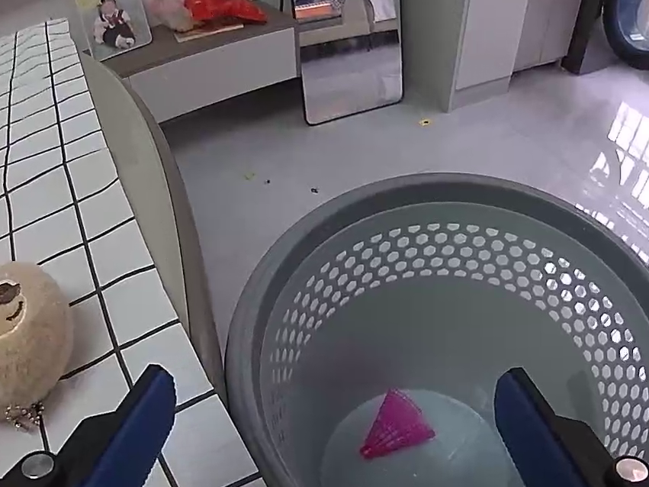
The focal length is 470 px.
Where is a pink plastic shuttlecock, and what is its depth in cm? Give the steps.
Location: (401, 427)
Opposite edges: (366, 436), (420, 409)
Apparent size = sqrt((420 - 366)**2 + (436 - 409)**2) = 60 px
Actual size ~ 5.9 cm
Depth = focal length * actual size / apparent size = 470 * 5.9 / 60 = 46.2 cm
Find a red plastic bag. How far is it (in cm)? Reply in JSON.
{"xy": [206, 6], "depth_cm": 124.1}
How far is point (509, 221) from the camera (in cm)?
31.5
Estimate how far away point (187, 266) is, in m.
0.23
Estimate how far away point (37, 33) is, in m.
0.47
